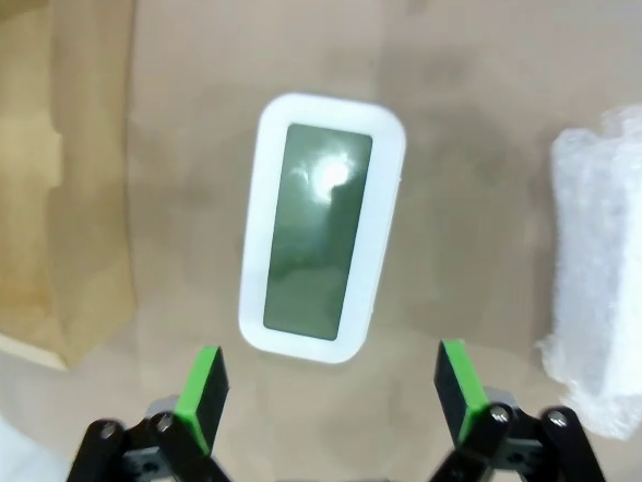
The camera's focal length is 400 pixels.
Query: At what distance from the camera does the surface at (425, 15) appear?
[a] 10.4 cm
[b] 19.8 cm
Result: b
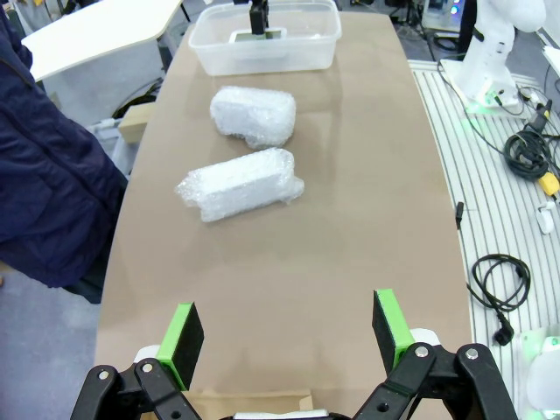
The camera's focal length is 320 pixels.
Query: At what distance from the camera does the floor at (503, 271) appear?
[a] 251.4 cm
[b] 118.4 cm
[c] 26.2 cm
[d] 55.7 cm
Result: d
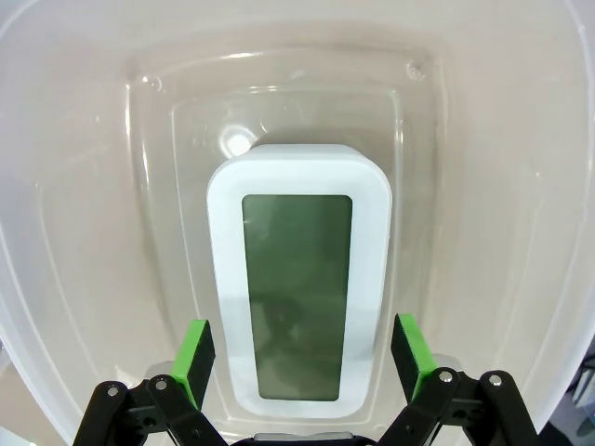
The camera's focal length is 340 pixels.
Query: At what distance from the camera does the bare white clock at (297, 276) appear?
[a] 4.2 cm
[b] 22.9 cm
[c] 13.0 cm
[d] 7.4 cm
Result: c
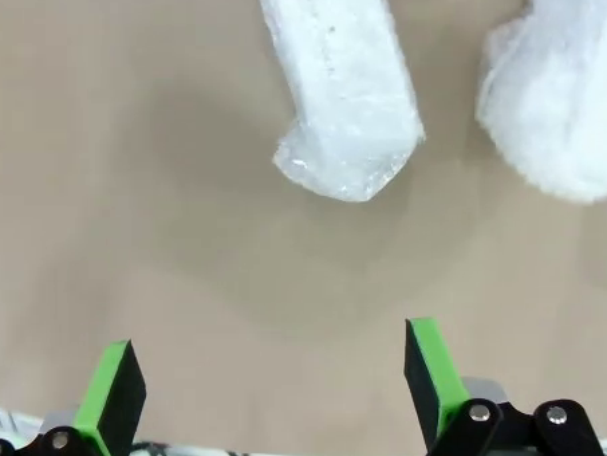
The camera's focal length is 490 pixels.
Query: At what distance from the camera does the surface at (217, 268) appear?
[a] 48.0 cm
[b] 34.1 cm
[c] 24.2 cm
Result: b
